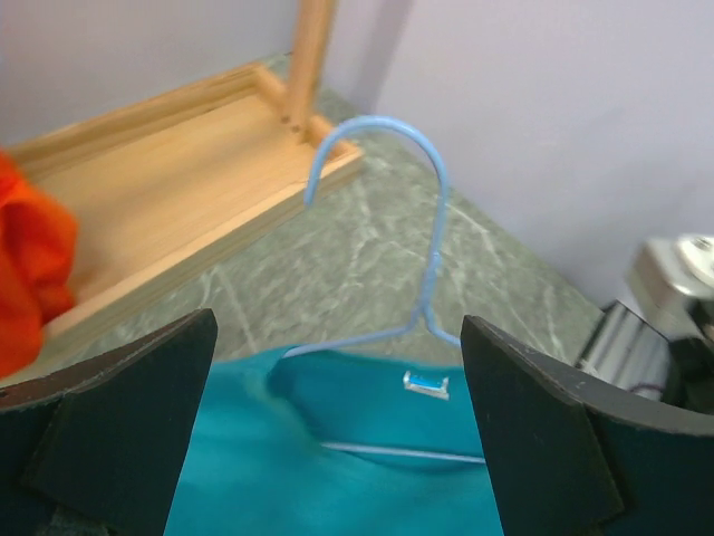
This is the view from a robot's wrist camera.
1. Pixel (607, 225) and pixel (113, 210): which is further from the camera?
A) pixel (113, 210) B) pixel (607, 225)
B)
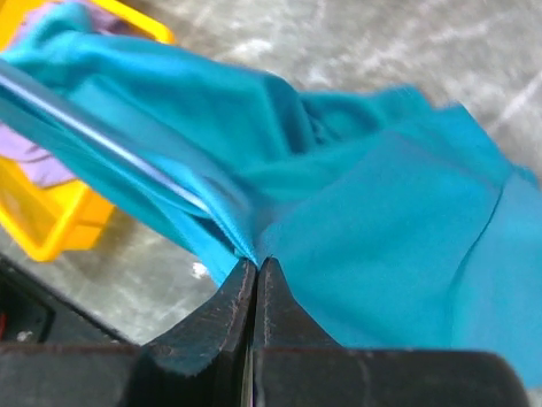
2. Pixel (410, 176) and pixel (314, 120): which is further from the camera?
A) pixel (410, 176) B) pixel (314, 120)
B)
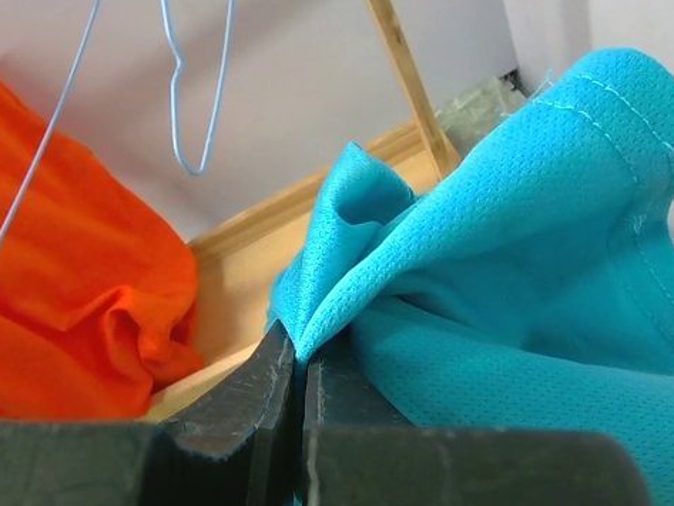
3. Pixel (550, 151) and pixel (337, 43): which is further from the camera?
A) pixel (550, 151) B) pixel (337, 43)
B)
